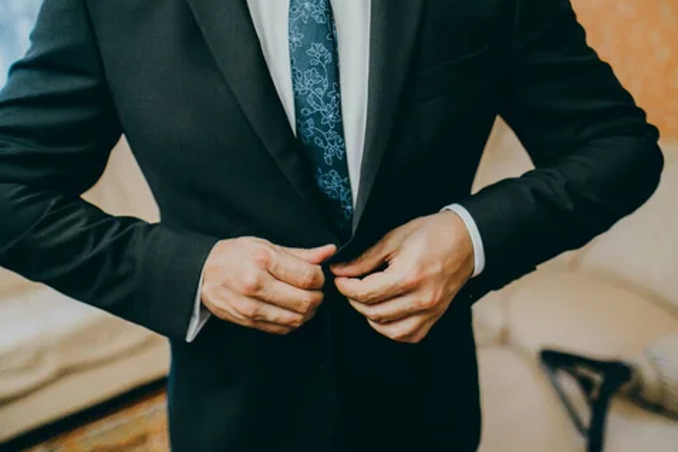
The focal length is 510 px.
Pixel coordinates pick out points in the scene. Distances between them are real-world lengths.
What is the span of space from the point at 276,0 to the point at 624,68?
88.8 inches

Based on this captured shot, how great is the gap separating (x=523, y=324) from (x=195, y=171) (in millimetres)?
1629

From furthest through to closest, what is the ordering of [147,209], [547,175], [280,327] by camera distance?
[147,209]
[547,175]
[280,327]

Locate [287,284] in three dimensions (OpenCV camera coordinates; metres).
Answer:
(-0.05, 0.06, 0.54)

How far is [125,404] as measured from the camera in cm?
225

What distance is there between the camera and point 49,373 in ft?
6.28

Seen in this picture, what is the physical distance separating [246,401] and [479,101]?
1.68 feet

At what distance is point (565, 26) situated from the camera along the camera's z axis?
0.67m

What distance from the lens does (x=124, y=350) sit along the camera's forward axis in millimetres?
2095

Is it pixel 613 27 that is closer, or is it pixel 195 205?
pixel 195 205

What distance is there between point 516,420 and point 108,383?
1.63m

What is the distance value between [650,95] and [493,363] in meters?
1.52

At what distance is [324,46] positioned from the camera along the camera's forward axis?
23.9 inches

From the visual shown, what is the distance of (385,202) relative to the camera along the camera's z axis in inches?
25.0

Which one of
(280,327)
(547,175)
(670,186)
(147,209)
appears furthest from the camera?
(147,209)

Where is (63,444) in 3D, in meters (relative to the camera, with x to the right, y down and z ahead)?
(-1.12, 0.88, 2.02)

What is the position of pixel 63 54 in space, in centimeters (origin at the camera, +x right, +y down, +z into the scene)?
(-31, -19, 59)

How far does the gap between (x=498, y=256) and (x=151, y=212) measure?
92.9 inches

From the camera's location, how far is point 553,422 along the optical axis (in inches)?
53.4

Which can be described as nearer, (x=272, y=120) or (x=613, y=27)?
(x=272, y=120)

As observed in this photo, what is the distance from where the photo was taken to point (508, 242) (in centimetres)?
64

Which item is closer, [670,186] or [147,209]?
[670,186]

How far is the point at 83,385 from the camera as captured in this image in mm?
2043
